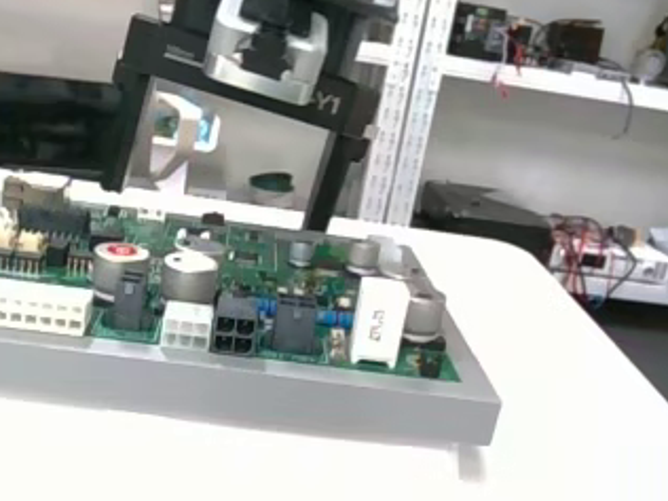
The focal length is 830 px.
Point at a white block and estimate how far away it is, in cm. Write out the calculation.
Pixel: (379, 318)
Endpoints: (372, 359), (387, 280)
Apparent size = sqrt((387 - 372)**2 + (359 - 280)**2) = 80 px
Physical size ~ 2.5 cm
Depth = focal length * physical size / apparent size = 830 * 2.5 / 80 = 25.9 cm
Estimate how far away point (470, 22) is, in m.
2.54
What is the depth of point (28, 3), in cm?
180.6
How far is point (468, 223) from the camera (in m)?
2.72
